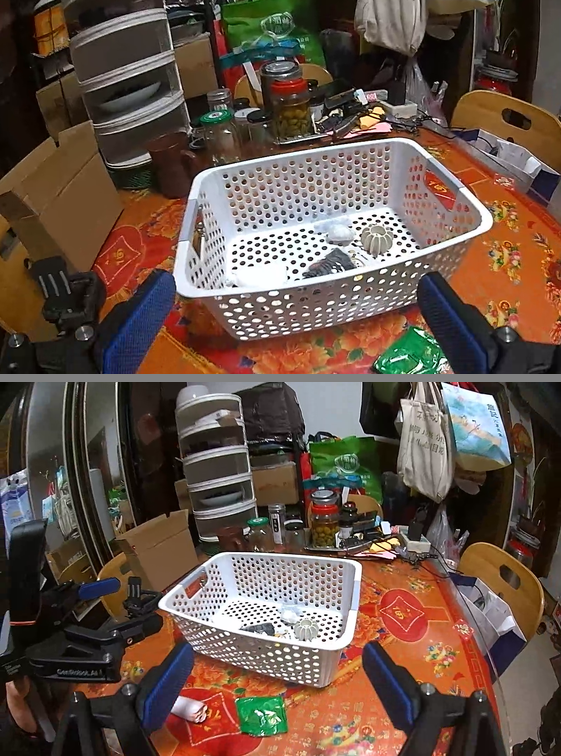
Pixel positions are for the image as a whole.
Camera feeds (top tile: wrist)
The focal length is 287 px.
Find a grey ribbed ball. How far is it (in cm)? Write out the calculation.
Pixel: (376, 239)
Edges: (363, 228), (388, 250)
Span in pixels = sqrt((388 - 363)^2 + (250 - 228)^2) = 33 px
Actual span ≈ 4.8 cm
Depth = focal length * actual span / span in pixels = 287 * 4.8 / 33 = 41.7 cm
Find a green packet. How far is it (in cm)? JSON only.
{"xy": [409, 360], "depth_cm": 24.8}
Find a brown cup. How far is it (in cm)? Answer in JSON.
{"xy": [174, 168], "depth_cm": 53.2}
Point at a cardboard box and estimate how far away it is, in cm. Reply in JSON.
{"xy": [58, 202], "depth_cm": 33.0}
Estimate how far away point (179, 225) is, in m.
0.495
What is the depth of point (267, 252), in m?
0.408
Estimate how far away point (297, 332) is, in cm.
29.2
